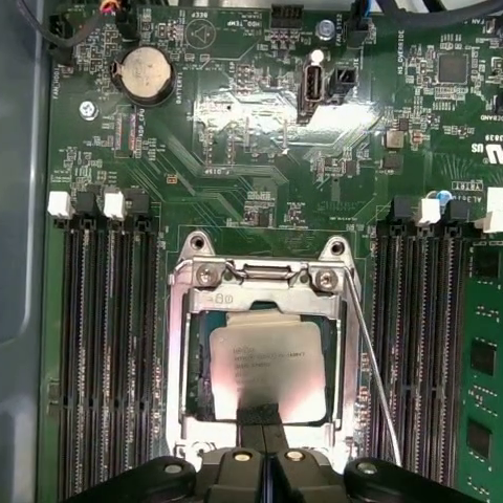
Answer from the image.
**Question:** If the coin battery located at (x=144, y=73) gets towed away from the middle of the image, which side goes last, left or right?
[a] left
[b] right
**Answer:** b

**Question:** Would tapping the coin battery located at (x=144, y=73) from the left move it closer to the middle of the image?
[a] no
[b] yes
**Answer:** b

